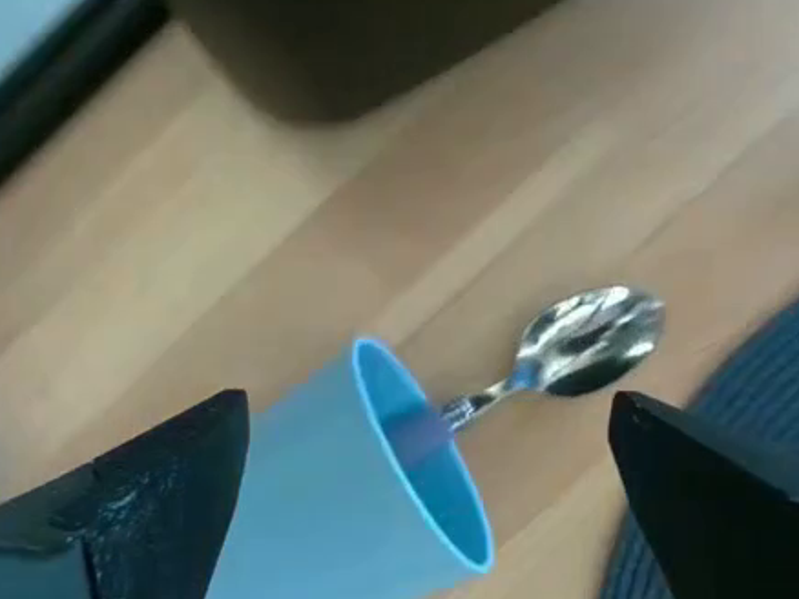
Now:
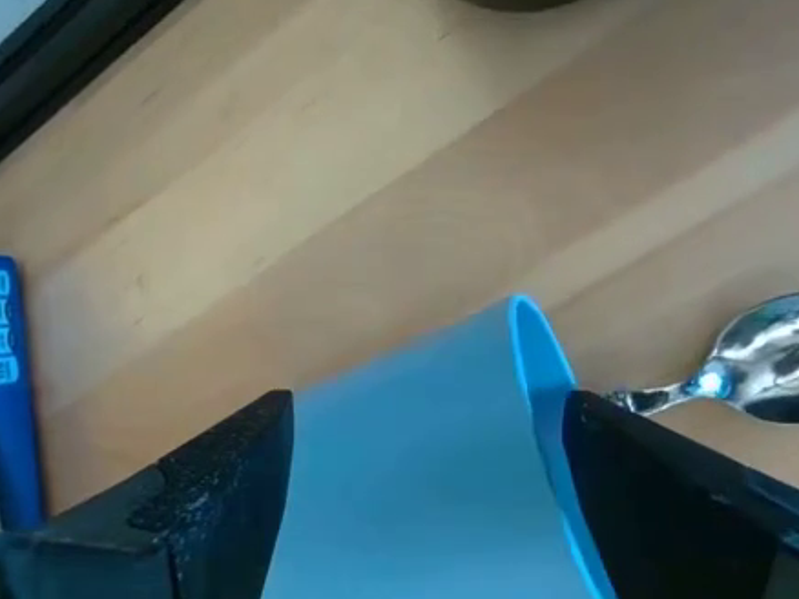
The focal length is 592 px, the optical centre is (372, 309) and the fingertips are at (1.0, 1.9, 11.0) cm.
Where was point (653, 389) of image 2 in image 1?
[483, 391]
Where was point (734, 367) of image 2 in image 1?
[533, 361]
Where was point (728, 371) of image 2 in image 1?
[530, 365]
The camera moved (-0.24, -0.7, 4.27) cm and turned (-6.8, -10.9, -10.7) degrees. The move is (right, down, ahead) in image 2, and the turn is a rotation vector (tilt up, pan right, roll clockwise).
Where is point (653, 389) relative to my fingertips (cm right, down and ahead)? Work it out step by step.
Same point in image 1: (483, 391)
Lens distortion: small
Corrected for the turn = (483, 391) rotated by (6.8, 10.9, 10.7) degrees = (591, 354)
Disparity in x = 591 - 653 = -62 px
Pixels from centre = 591 - 372 = 219 px
Depth = (focal length × move right - pixels from centre × move ahead) / disparity = (592 × (-0.24) - 219 × 4.27) / (-62) = (-142.08 - 935.13) / (-62) = -1077.21 / (-62) = 17.4 cm
Right of the camera = (x - centre x) × depth / focal length = (653 - 372) × 17.4 / 592 = 8.3 cm
Down from the camera = (y - centre y) × depth / focal length = (389 - 309) × 17.4 / 592 = 2.4 cm
From the fingertips = (right, down, depth) - fingertips = (8.3, 2.4, 17.4) - (1.0, 1.9, 11.0) = (7.3, 0.5, 6.4) cm
Between the fingers? no
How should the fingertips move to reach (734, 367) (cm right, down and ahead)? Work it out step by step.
Same point in image 1: (533, 361)
Lens distortion: small
Corrected for the turn = (533, 361) rotated by (6.8, 10.9, 10.7) degrees = (653, 334)
Disparity in x = 653 - 734 = -81 px
Pixels from centre = 653 - 372 = 281 px
Depth = (focal length × move right - pixels from centre × move ahead) / disparity = (592 × (-0.24) - 281 × 4.27) / (-81) = (-142.08 - 1199.87) / (-81) = -1341.95 / (-81) = 16.6 cm
Right of the camera = (x - centre x) × depth / focal length = (734 - 372) × 16.6 / 592 = 10.2 cm
Down from the camera = (y - centre y) × depth / focal length = (367 - 309) × 16.6 / 592 = 1.6 cm
From the fingertips = (right, down, depth) - fingertips = (10.2, 1.6, 16.6) - (1.0, 1.9, 11.0) = (9.2, -0.3, 5.6) cm
Between the fingers? no
